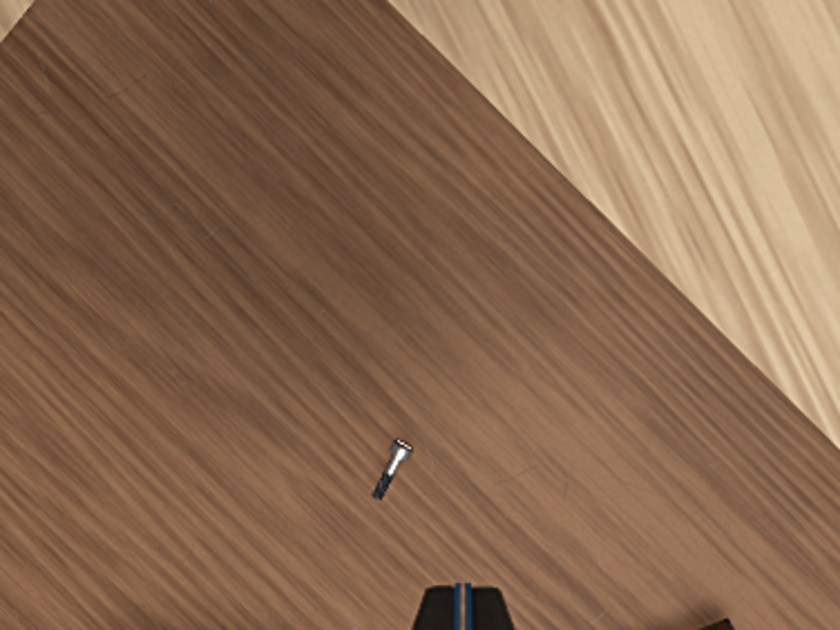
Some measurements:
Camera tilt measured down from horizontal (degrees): 80
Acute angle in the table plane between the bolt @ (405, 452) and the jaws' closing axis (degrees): 63
